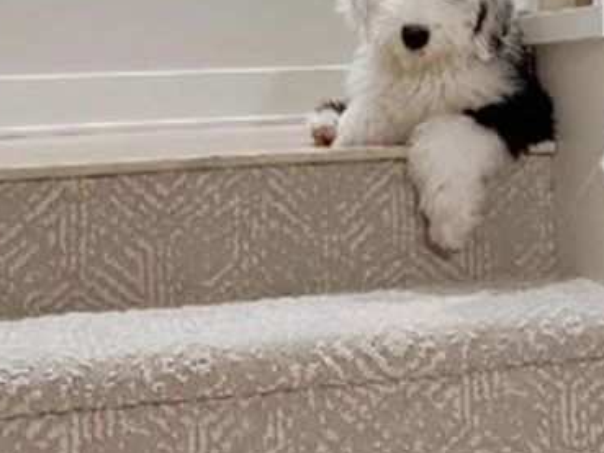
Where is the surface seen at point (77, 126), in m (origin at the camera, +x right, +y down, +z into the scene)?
(-0.63, -0.28, 3.22)

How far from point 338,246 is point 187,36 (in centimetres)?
170

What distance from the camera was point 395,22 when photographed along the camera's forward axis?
6.45ft

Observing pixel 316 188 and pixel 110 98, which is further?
pixel 110 98

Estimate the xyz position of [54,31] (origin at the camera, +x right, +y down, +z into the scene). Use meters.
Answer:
(-0.70, -0.56, 3.29)

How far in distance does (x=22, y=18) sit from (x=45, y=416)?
2099 mm

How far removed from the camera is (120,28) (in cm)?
332

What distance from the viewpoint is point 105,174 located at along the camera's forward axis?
1746 millimetres

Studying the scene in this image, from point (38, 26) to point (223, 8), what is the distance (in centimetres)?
53

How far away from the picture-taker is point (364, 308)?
1.62 meters

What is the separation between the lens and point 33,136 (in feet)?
9.96

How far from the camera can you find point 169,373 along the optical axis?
141 cm

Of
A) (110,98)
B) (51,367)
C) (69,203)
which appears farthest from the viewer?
(110,98)

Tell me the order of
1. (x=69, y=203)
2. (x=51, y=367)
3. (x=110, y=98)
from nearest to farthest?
(x=51, y=367)
(x=69, y=203)
(x=110, y=98)

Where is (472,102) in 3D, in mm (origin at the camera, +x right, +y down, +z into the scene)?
(291, -213, 1923)

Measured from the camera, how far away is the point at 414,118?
196 cm

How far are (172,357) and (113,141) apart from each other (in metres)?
1.34

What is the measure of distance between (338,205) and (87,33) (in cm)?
171

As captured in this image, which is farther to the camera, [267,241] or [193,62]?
[193,62]

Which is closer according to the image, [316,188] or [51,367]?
[51,367]

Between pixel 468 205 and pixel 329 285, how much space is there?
0.84 ft

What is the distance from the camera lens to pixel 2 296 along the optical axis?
1709 mm

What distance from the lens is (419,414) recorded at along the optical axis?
1.49 metres
